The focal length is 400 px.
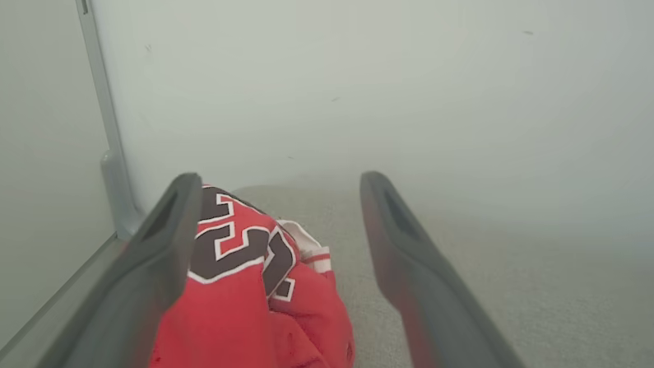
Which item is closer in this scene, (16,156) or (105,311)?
(105,311)

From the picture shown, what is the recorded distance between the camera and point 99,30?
625 mm

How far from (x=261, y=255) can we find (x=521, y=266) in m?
0.261

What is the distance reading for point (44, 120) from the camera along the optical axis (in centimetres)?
54.6

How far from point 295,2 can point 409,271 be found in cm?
50.0

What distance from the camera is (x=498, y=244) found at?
0.397 m

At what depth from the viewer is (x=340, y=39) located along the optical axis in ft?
1.687

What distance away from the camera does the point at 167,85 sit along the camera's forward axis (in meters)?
0.641

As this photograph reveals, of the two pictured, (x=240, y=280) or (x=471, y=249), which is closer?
(x=240, y=280)

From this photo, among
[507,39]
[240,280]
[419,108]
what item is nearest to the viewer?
[240,280]

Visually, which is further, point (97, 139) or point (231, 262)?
point (97, 139)

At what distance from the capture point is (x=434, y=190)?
58.8cm

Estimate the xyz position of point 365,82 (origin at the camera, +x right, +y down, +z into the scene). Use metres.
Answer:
(0.050, -0.136, 0.535)

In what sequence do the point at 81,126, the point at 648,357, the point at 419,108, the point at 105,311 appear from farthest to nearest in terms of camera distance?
the point at 81,126, the point at 419,108, the point at 648,357, the point at 105,311

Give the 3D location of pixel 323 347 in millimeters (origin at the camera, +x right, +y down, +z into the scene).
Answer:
(-3, 91, 230)

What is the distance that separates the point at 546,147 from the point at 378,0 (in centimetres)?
27.4

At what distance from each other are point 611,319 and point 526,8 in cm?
31.3

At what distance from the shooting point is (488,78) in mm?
486

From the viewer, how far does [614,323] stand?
0.326 m

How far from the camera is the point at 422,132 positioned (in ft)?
1.798

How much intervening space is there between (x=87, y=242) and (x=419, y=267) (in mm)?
773

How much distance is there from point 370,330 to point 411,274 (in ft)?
0.802

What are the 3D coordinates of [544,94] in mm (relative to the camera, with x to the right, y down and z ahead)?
(251, -105, 477)
